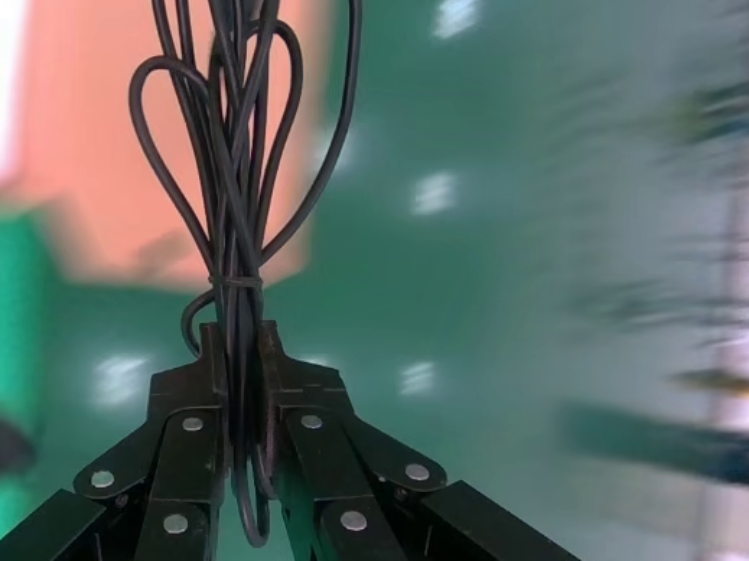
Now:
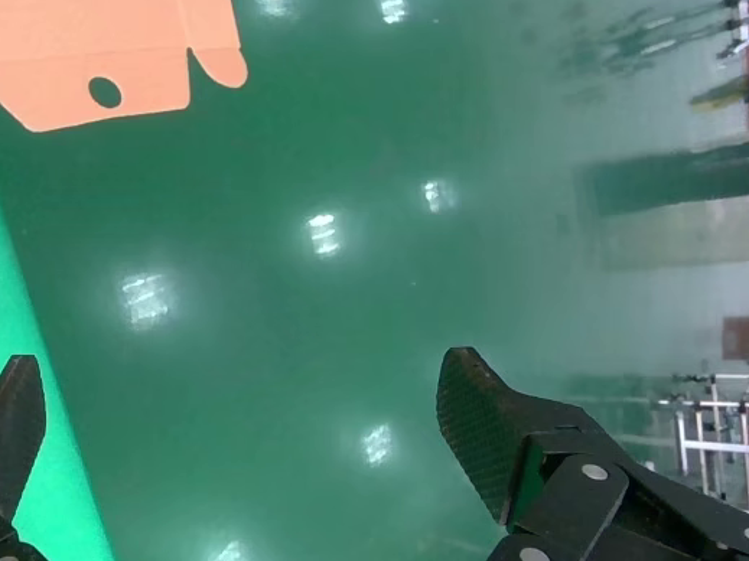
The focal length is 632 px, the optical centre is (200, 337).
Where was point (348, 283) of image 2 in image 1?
hidden
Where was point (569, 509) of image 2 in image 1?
on the gripper
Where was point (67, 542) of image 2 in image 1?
out of view
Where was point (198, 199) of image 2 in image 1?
hidden
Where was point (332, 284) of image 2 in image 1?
hidden
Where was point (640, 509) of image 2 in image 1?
on the gripper
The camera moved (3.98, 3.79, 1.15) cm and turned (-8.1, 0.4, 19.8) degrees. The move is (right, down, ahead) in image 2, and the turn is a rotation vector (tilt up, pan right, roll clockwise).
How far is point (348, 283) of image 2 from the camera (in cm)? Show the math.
Match in image 1: hidden, so can't triangulate
Estimated depth ≈ 62.4 cm
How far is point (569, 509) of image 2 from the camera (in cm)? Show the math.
Match in image 1: it moves with the camera, so can't triangulate
Estimated depth ≈ 8.9 cm
